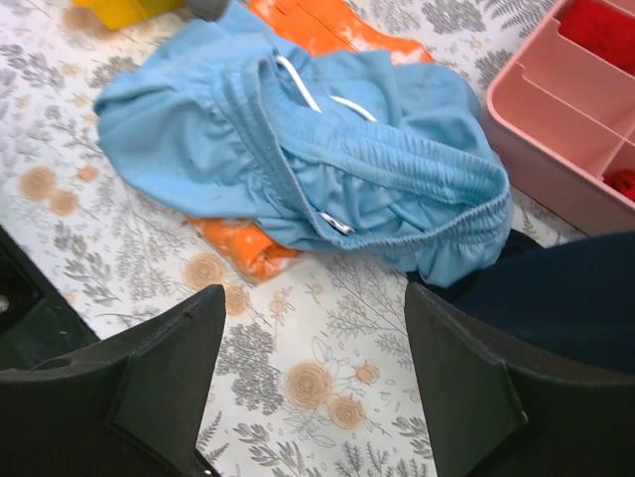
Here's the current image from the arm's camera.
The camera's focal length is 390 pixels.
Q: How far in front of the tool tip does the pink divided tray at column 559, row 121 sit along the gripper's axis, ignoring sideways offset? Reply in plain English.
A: The forward distance from the fingertips along the approach axis to the pink divided tray at column 559, row 121 is 0.238 m.
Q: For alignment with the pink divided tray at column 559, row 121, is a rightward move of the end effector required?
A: yes
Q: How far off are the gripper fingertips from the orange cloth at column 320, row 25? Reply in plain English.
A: The separation between the fingertips and the orange cloth at column 320, row 25 measures 0.358 m.
